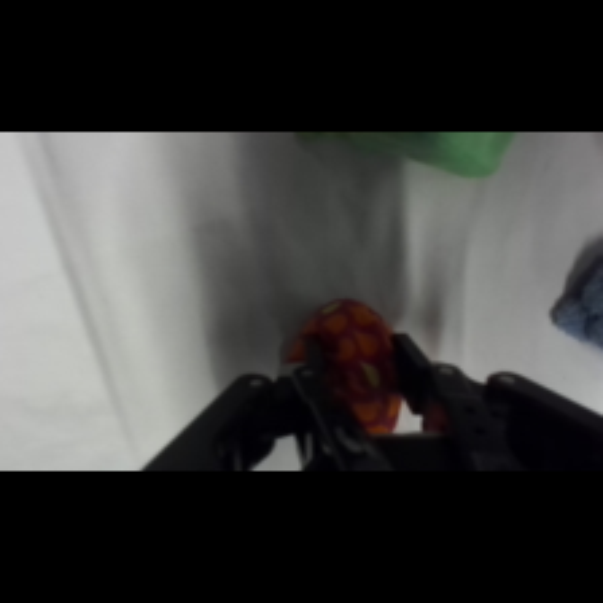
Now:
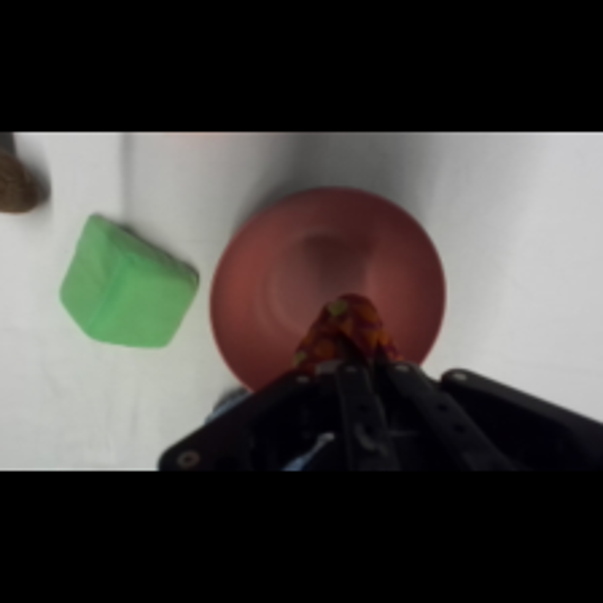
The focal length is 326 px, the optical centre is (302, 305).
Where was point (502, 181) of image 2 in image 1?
out of view
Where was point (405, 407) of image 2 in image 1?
on the gripper
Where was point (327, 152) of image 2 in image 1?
out of view
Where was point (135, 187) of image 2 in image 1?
out of view
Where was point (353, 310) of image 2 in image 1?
moved
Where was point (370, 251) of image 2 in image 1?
out of view
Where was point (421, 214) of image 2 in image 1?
out of view
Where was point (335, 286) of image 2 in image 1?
out of view
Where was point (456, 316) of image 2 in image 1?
out of view
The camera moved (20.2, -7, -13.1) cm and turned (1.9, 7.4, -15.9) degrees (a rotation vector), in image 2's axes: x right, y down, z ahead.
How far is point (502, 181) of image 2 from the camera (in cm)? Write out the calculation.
In image 1: out of view, so can't triangulate
Depth ≈ 28.0 cm
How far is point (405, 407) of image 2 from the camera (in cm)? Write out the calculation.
In image 1: it moves with the camera, so can't triangulate
Depth ≈ 9.8 cm
